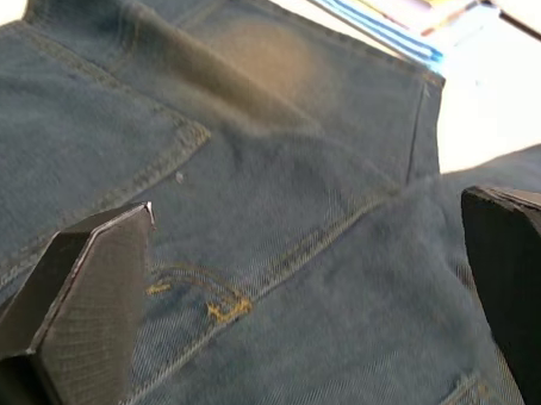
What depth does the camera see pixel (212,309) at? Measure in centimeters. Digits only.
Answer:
20.8
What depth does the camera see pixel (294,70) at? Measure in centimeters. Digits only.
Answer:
36.4
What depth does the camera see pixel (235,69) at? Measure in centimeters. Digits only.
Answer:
32.8
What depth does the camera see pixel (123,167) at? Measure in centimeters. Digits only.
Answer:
26.1
